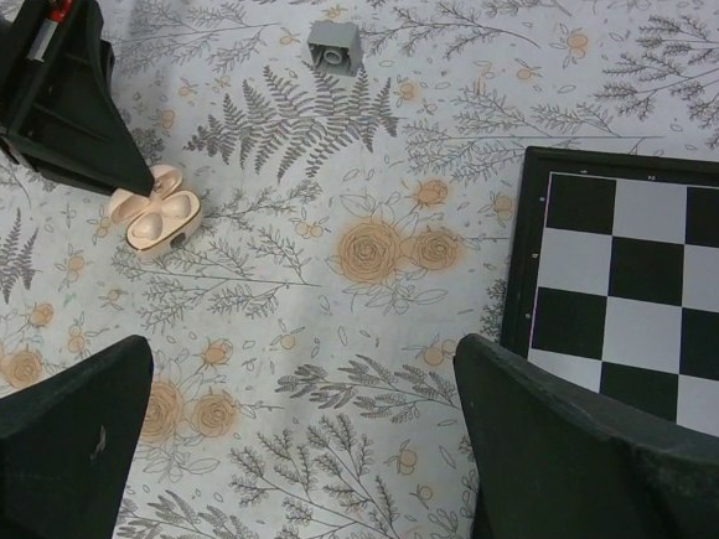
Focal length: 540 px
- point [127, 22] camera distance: 44 cm
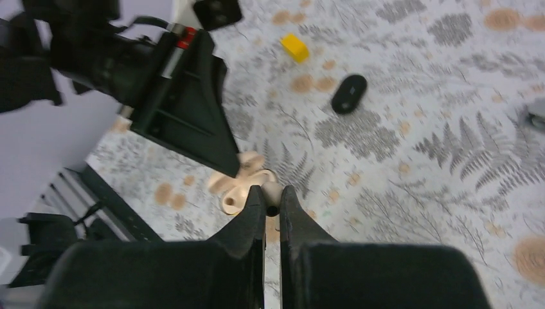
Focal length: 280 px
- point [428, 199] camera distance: 32 cm
